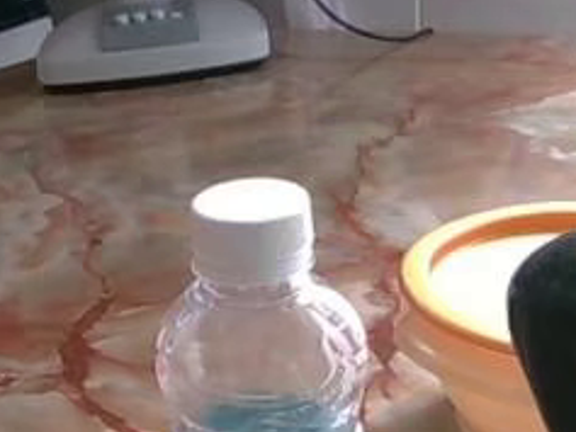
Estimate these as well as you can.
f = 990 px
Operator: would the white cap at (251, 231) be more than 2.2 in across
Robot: No
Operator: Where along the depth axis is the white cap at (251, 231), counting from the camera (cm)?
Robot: 22.8 cm
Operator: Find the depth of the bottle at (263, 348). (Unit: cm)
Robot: 23.7 cm
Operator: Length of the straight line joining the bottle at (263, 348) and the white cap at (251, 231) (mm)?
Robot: 29 mm
